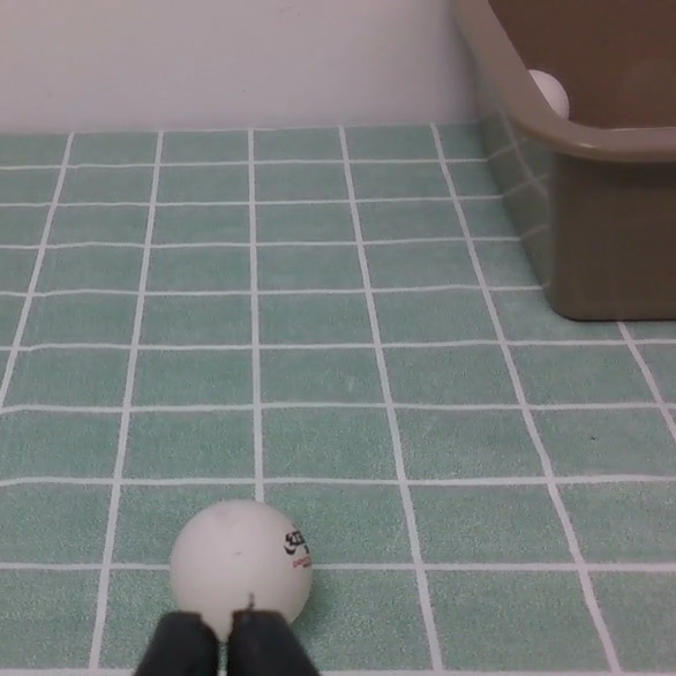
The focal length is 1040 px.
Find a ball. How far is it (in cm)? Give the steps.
Location: (242, 555)
Endpoints: (172, 585), (307, 546)
Apparent span = √((307 − 172)² + (585 − 546)²) = 141 px
Actual span ≈ 3.8 cm
Depth = focal length × actual span ÷ apparent span = 1040 × 3.8 ÷ 141 = 28.0 cm
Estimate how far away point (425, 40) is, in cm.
51.2
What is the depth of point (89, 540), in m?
0.315
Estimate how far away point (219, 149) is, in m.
0.520
